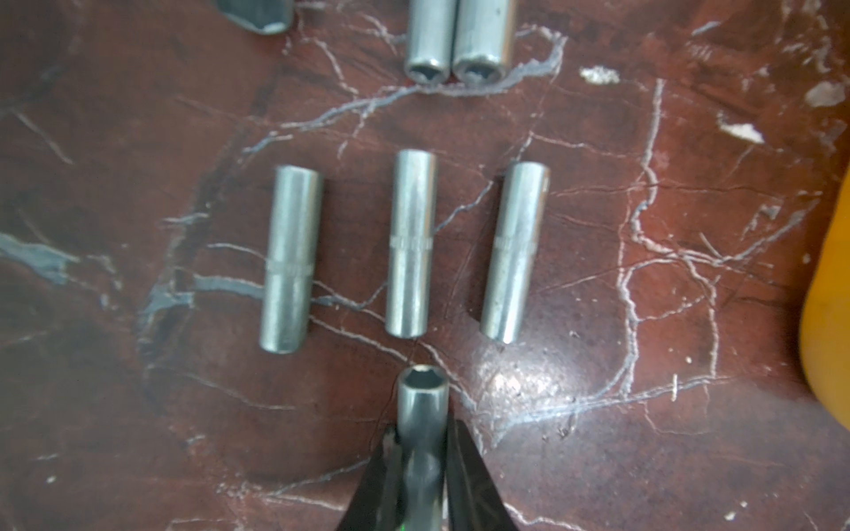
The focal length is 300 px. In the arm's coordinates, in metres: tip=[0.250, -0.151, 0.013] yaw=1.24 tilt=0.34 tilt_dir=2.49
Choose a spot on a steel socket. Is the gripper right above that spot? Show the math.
Steel socket: pixel (421, 399)
Where the gripper would land: (424, 432)
Error right in the picture ≈ -0.002 m
Error up in the picture ≈ 0.016 m
Picture right, in the arm's axes = (cos(yaw), sin(yaw)) = (cos(1.24), sin(1.24)) = (0.325, 0.946)
Picture up, in the arm's axes = (-sin(yaw), cos(yaw)) = (-0.946, 0.325)
Move = error right × picture right + error up × picture up = -0.002 × (0.325, 0.946) + 0.016 × (-0.946, 0.325) = (-0.016, 0.003) m
New position = tip + move = (0.250, -0.151) + (-0.016, 0.003) = (0.234, -0.148) m
Length of the move = √((-0.016)² + 0.003²) = 0.016 m
Lined up (within 0.02 m)? 0.016 < 0.02, so yes
